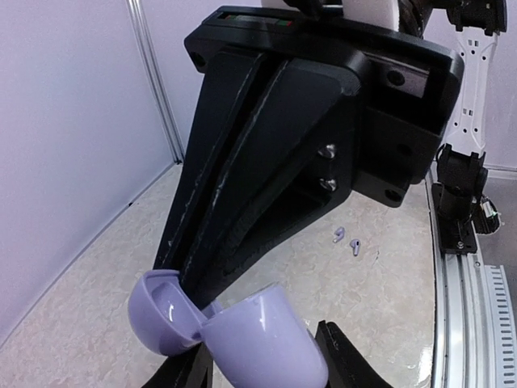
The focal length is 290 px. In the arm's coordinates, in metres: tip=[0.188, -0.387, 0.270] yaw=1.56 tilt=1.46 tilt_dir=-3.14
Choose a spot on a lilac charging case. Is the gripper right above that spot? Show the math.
Lilac charging case: pixel (258, 340)
Where the gripper would land: below the image
Error right in the image ≈ 0.002 m
Error up in the image ≈ -0.015 m (measured parallel to the ground, though from here the point appears above the landing spot)
Image right, in the arm's axes = (cos(yaw), sin(yaw)) = (cos(1.56), sin(1.56)) = (0.011, 1.000)
Image up, in the arm's axes = (-sin(yaw), cos(yaw)) = (-1.000, 0.011)
Move = error right * image right + error up * image up = 0.002 * (0.011, 1.000) + (-0.015) * (-1.000, 0.011) = (0.015, 0.002) m
Goal = tip + move = (0.188, -0.387) + (0.015, 0.002) = (0.203, -0.385) m
Distance to move = sqrt(0.015^2 + 0.002^2) = 0.015 m
Lined up (within 0.02 m)? 0.015 < 0.02, so yes
